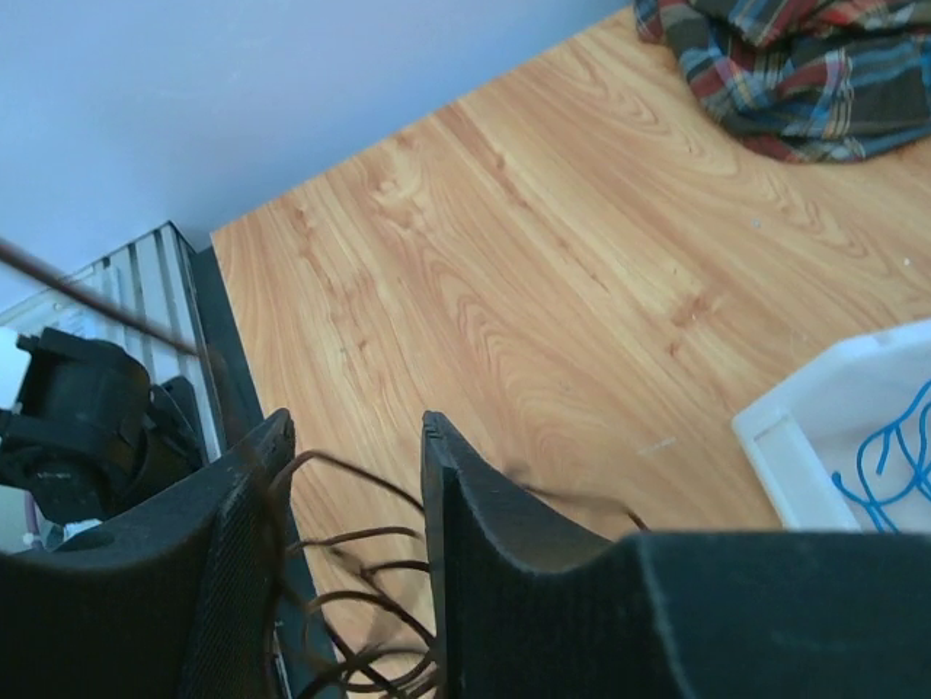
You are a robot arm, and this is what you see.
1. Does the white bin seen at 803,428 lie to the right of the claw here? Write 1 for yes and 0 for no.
1
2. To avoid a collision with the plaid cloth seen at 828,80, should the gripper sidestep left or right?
left
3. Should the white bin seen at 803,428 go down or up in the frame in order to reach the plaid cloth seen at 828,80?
up
